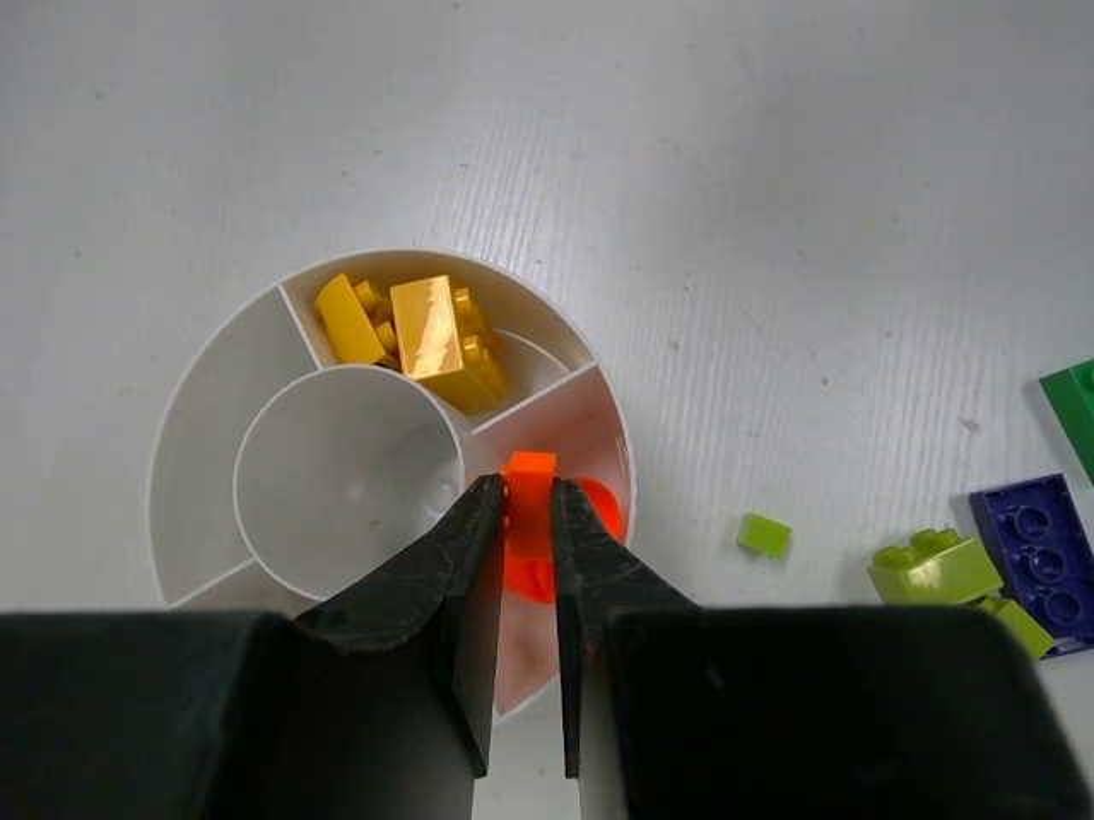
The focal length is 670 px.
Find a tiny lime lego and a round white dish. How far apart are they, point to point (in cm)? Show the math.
Tiny lime lego: pixel (763, 535), depth: about 25.2 cm
Round white dish: pixel (188, 427), depth: about 20.7 cm
Difference across the image: about 19.7 cm
Depth difference = 25.2 - 20.7 = 4.5 cm
Total distance = sqrt(difference across the image^2 + depth difference^2) = sqrt(19.7^2 + 4.5^2) = 20.2 cm
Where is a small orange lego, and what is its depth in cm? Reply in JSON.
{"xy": [532, 465], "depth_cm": 14.1}
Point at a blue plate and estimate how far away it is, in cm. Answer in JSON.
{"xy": [1040, 538], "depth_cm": 24.5}
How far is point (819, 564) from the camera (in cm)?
26.2
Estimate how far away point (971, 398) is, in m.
0.267
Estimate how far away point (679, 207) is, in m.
0.292
